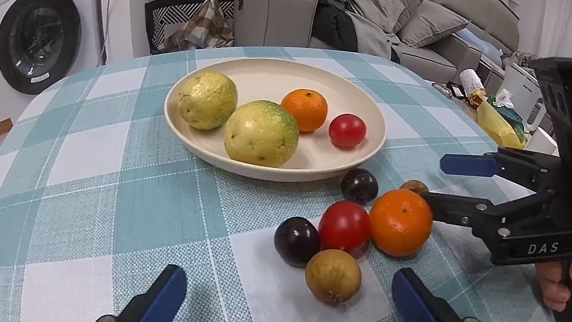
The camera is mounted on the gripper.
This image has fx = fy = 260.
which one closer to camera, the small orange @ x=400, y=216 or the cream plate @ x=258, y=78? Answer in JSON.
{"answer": "small orange"}
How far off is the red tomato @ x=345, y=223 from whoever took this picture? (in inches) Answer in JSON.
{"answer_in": 5.3}
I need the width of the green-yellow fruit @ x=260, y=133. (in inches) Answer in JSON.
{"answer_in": 1.8}
